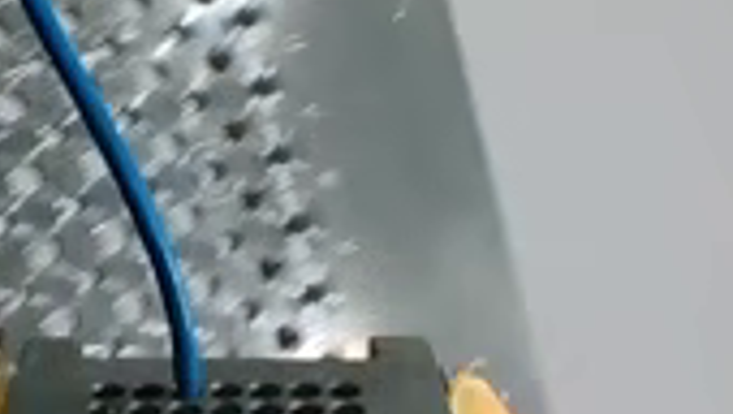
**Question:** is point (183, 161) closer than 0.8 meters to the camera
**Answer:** Yes

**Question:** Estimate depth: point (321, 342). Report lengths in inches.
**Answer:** 14.2 inches

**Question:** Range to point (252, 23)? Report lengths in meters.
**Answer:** 0.365 meters

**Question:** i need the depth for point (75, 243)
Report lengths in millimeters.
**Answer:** 341 millimeters

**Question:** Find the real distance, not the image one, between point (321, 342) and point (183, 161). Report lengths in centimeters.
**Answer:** 6.3 centimeters

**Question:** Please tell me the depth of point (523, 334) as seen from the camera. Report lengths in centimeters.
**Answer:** 38.3 centimeters

